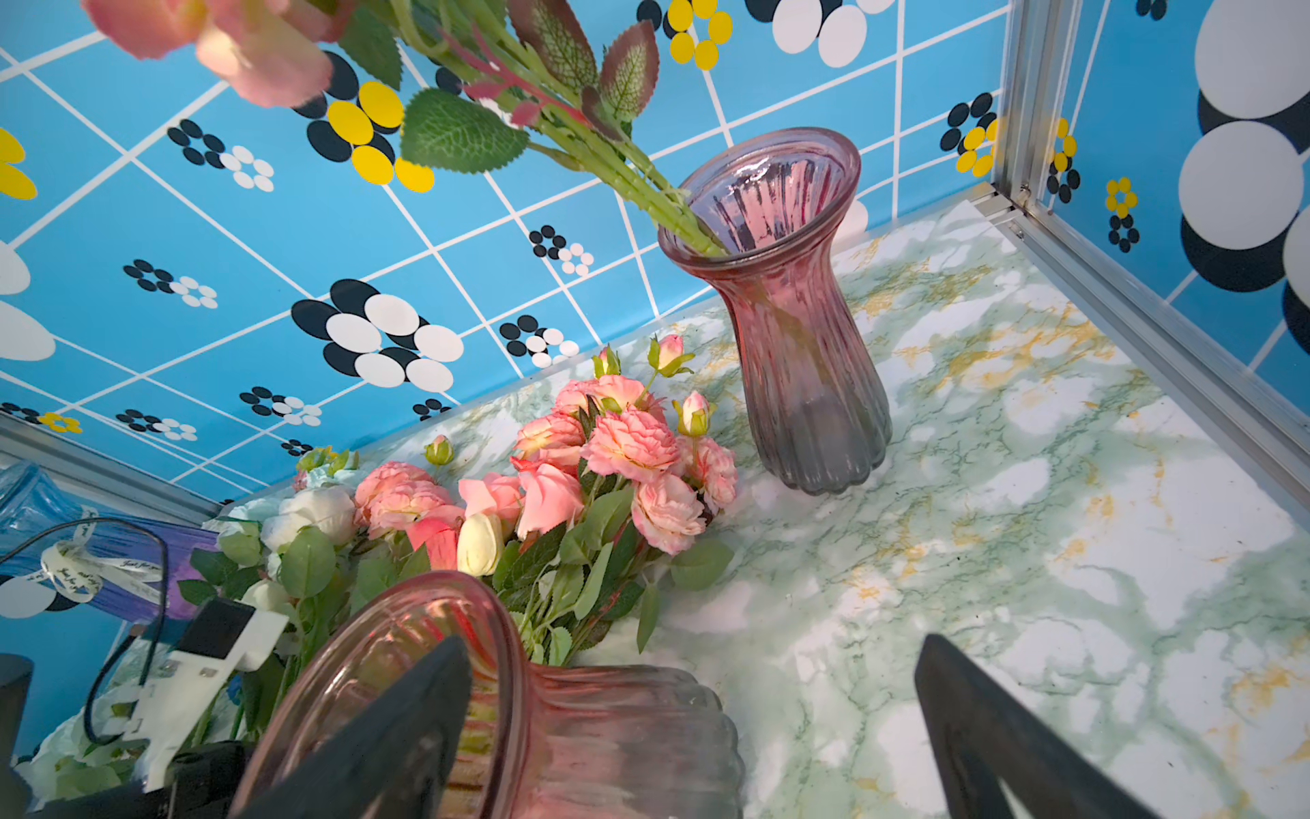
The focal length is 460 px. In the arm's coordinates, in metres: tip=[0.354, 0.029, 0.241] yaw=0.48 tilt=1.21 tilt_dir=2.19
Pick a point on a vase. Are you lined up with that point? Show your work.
Vase: pixel (771, 194)
Spot straight below the gripper: (825, 768)
Offset right in the image ≈ 0.039 m, after correcting for the viewing angle (in raw pixels, the point is left of the landing spot)
Offset up in the image ≈ 0.213 m
Image right, in the arm's axes = (cos(yaw), sin(yaw)) = (cos(0.48), sin(0.48)) = (0.887, 0.462)
Image up, in the arm's axes = (-sin(yaw), cos(yaw)) = (-0.462, 0.887)
Move = offset right × image right + offset up × image up = 0.039 × (0.887, 0.462) + 0.213 × (-0.462, 0.887) = (-0.064, 0.207) m
Target = tip + move = (0.354, 0.029) + (-0.064, 0.207) = (0.290, 0.236) m
Distance to move = √((-0.064)² + 0.207²) = 0.217 m
Lined up (within 0.02 m)? 0.217 ≥ 0.02, so no
